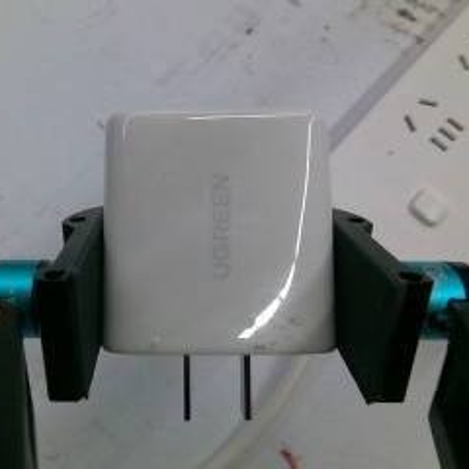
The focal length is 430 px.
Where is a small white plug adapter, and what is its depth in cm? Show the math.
Location: (217, 206)
Opposite edges: (106, 233), (331, 233)
Size in the image = 331 - 106 = 225 px
Actual size ≈ 4.9 cm
Distance from the camera = focal length × actual size / size in the image = 430 × 4.9 / 225 = 9.4 cm
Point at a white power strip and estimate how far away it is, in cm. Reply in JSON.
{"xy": [460, 163], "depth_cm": 17.5}
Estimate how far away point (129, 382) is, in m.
0.180
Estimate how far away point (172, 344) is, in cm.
8.8
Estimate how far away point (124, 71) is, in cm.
21.9
